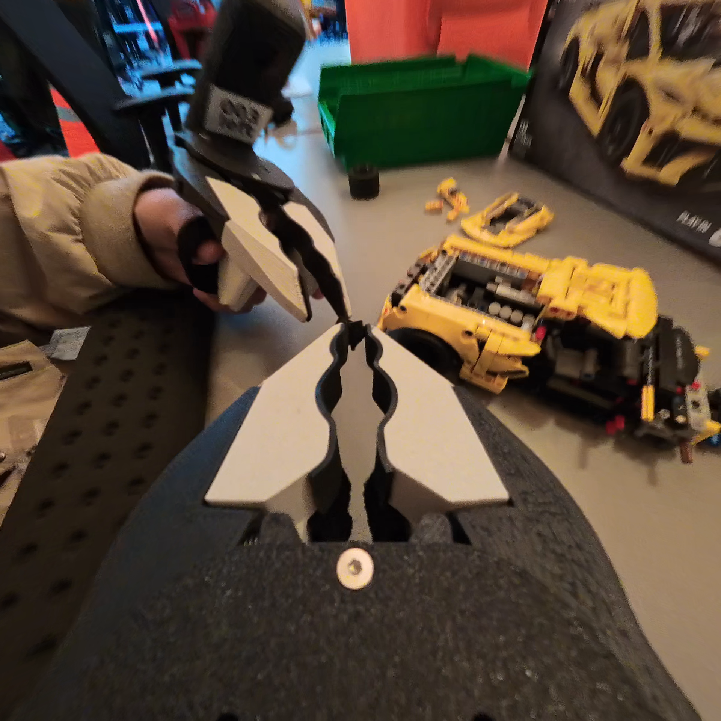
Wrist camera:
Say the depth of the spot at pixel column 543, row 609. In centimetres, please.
4.5 cm
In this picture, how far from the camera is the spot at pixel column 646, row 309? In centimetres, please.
17.8 cm
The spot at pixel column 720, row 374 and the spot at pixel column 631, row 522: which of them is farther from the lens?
the spot at pixel column 720, row 374
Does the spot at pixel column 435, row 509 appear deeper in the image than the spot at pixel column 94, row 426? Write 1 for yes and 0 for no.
0
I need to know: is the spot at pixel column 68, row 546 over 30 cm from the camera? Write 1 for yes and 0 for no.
0
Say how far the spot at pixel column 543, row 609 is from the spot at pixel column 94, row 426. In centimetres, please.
25.0 cm
